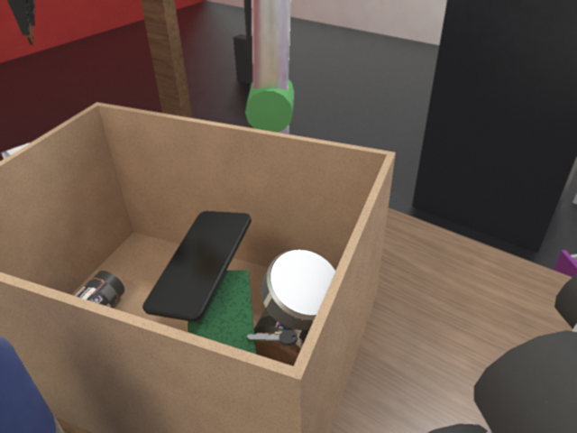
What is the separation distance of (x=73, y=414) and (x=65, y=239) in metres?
0.23

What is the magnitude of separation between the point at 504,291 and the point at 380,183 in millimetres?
302

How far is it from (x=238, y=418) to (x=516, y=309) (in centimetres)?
42.8

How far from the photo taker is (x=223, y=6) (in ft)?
15.04

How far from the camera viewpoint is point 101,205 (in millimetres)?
681

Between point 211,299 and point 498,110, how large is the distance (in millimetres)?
1415

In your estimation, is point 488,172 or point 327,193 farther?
point 488,172

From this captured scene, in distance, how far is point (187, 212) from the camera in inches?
27.19

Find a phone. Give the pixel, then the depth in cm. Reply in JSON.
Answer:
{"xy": [197, 266], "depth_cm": 51.1}

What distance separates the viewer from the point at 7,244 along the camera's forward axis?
0.55m

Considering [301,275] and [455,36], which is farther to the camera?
[455,36]

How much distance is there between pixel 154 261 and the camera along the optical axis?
71.1cm

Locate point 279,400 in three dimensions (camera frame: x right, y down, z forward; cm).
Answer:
(-0.6, 12.5, 32.6)

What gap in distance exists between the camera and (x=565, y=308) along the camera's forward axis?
43.9cm

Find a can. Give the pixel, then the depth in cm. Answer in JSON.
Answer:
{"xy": [296, 287], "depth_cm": 50.5}

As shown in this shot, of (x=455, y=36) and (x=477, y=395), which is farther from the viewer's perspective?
(x=455, y=36)

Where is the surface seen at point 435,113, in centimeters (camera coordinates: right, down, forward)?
(53.0, -37.1, 172.4)

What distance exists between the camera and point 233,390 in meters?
0.34

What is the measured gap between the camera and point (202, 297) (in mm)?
478
